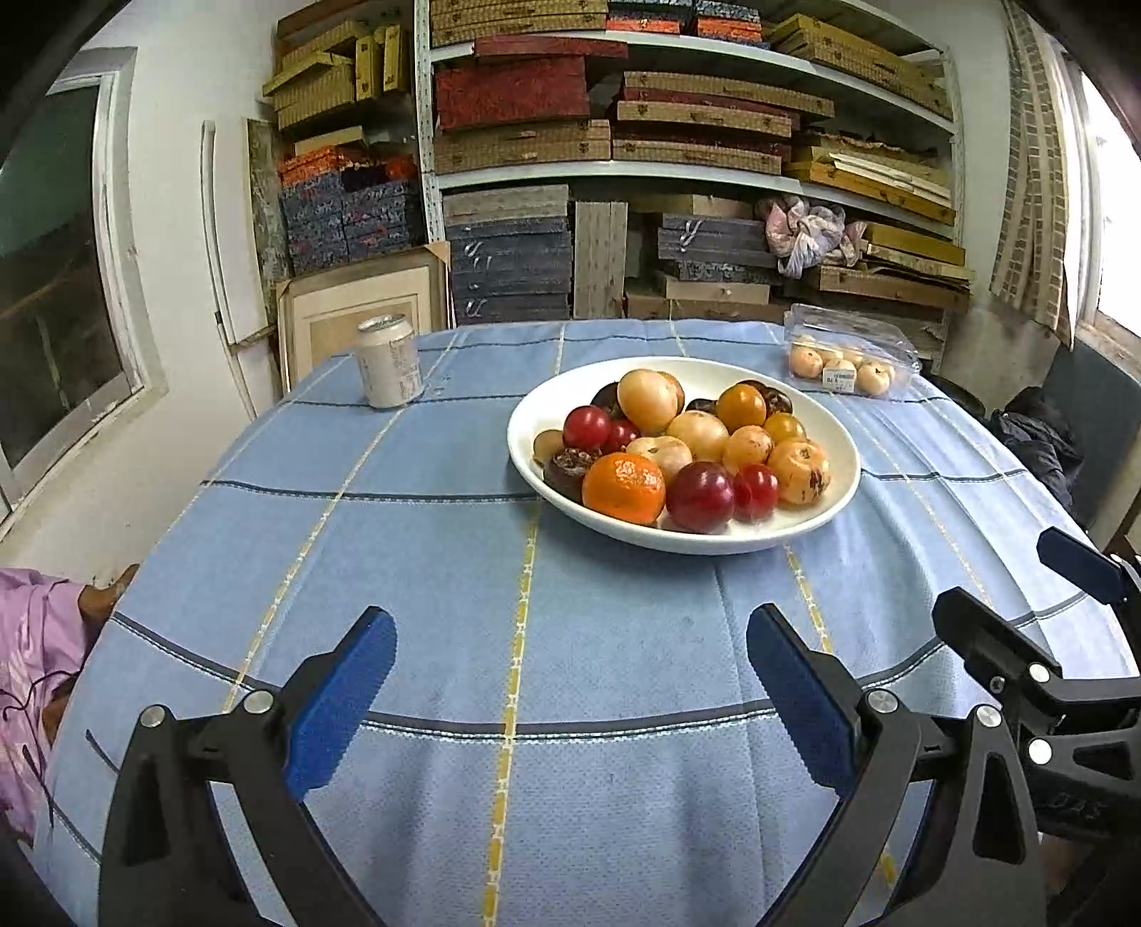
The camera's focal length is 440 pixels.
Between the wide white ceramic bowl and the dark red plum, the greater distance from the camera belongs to the wide white ceramic bowl.
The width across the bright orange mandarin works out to 0.044 m.
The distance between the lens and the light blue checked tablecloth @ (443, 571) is 0.242 m.
